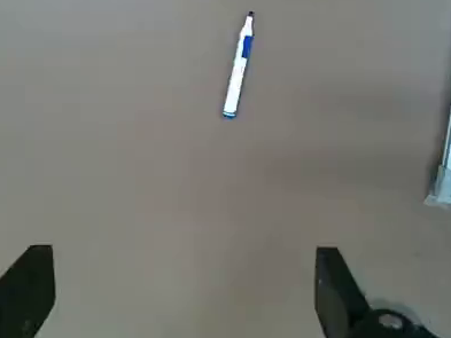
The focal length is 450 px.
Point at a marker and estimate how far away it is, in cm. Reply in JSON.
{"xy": [236, 65], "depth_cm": 56.0}
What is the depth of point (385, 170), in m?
0.577
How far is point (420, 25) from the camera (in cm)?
54.6
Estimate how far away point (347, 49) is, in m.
0.557
